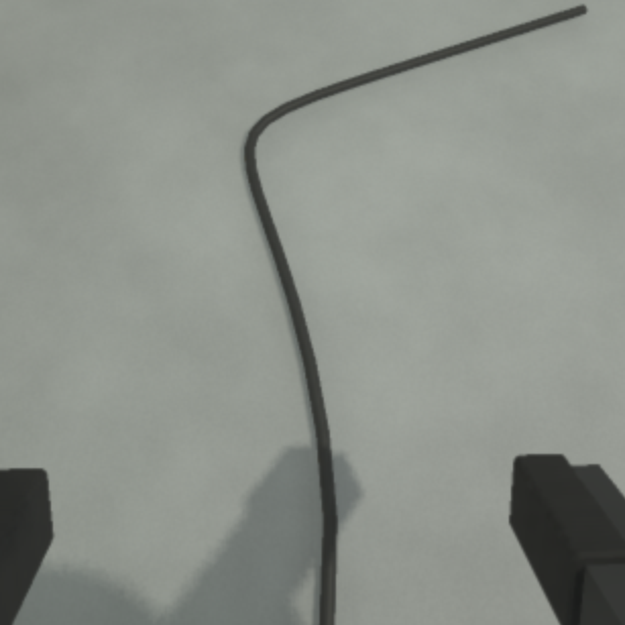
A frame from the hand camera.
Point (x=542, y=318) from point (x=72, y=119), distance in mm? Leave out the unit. 153
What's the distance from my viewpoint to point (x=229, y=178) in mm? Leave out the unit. 203
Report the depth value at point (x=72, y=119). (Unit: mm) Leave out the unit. 212
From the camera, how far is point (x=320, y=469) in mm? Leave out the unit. 169
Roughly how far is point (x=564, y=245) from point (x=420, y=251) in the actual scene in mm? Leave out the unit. 41
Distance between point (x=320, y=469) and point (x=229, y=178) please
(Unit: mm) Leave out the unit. 88
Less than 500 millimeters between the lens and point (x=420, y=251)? yep
